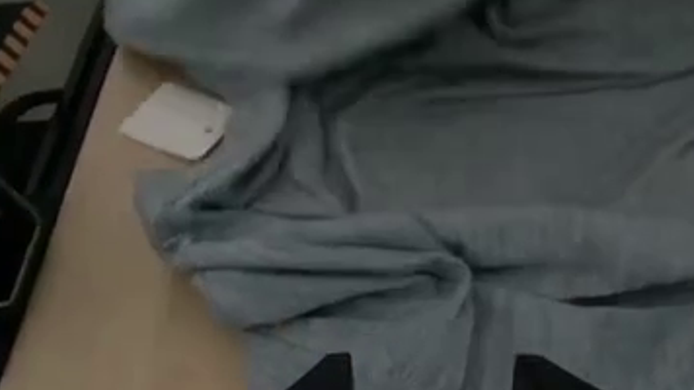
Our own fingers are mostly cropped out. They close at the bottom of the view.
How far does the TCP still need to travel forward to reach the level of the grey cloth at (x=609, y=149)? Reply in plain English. 141 mm along the approach axis.
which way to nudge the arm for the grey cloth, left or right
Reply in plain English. Right!
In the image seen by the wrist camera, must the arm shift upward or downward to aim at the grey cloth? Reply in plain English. Needs to go up.
